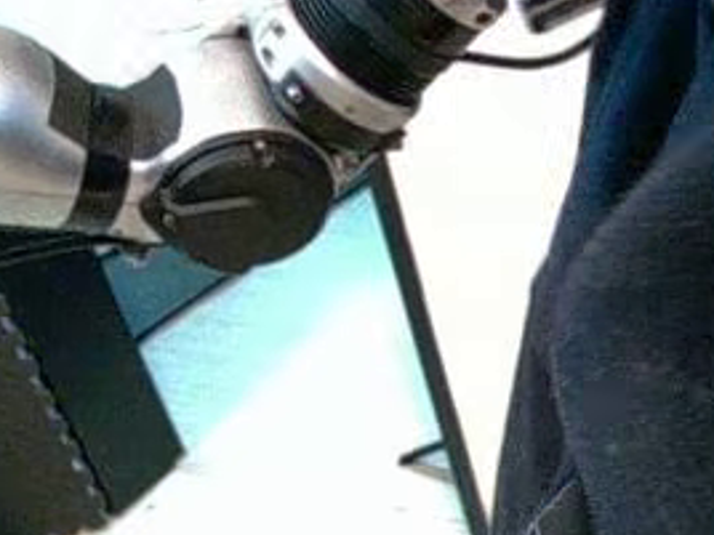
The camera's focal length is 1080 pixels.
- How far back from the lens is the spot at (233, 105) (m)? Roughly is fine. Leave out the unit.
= 0.38
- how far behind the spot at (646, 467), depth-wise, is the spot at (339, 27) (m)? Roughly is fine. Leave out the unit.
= 0.30
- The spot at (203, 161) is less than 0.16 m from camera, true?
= No
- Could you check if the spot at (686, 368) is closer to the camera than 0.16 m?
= Yes
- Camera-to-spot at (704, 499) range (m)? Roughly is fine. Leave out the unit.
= 0.06
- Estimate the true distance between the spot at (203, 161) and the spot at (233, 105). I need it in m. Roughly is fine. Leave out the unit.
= 0.02
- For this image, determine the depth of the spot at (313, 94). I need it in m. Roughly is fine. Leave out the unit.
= 0.38
